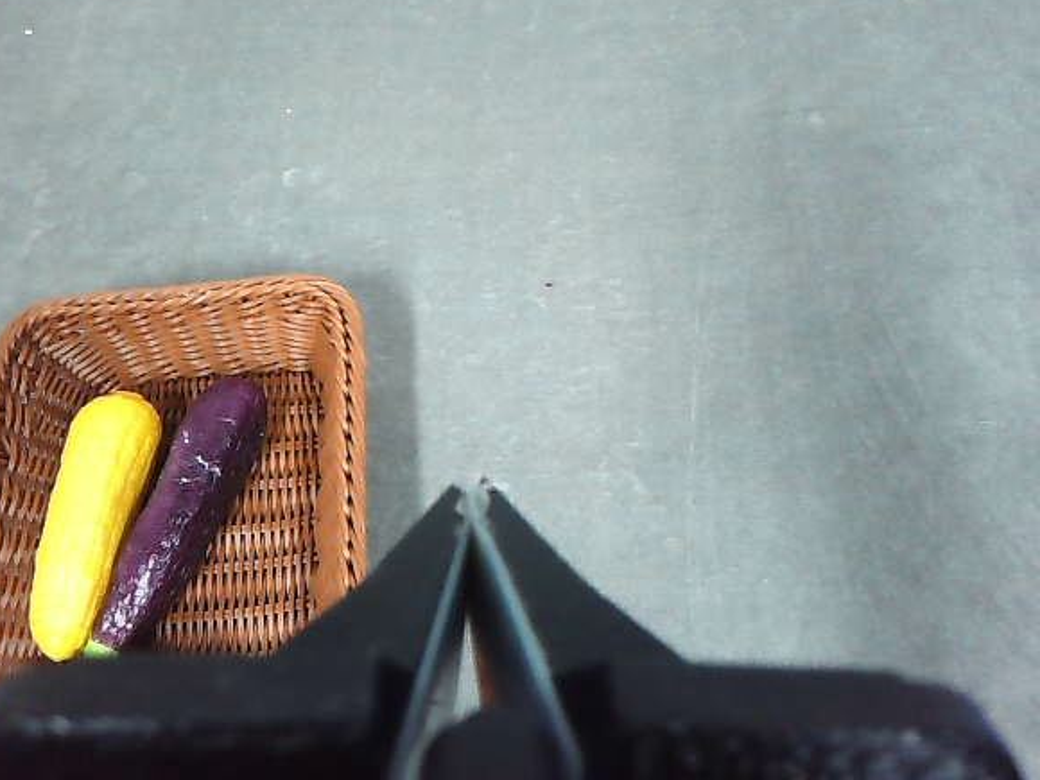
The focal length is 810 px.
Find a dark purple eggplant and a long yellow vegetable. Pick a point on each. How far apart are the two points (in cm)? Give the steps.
Dark purple eggplant: pixel (182, 511), depth ≈ 39.1 cm
Long yellow vegetable: pixel (95, 522), depth ≈ 39.2 cm
Offset across the image ≈ 4.2 cm
Depth offset = 39.2 − 39.1 = 0.1 cm
Total distance = √(offset across the image² + depth offset²) = √(4.2² + 0.1²) = 4.2 cm
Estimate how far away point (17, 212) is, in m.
0.524
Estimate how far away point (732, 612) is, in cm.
41.8
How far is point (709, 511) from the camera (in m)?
0.439
